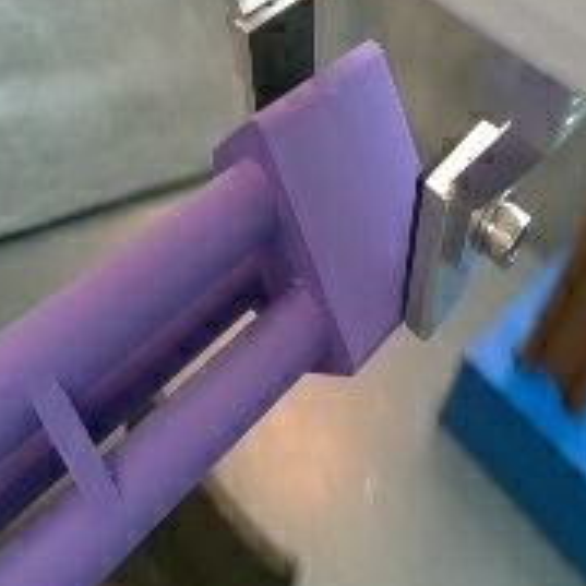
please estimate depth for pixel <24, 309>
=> about 34.4 centimeters
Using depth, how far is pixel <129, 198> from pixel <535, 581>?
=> about 36.5 centimeters
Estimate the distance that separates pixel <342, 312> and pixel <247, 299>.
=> about 3.0 centimeters
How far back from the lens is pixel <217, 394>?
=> about 11.7 centimeters
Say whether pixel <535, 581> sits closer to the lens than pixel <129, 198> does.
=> yes
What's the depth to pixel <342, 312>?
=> about 12.4 centimeters
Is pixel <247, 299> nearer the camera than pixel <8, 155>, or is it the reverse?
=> pixel <247, 299>
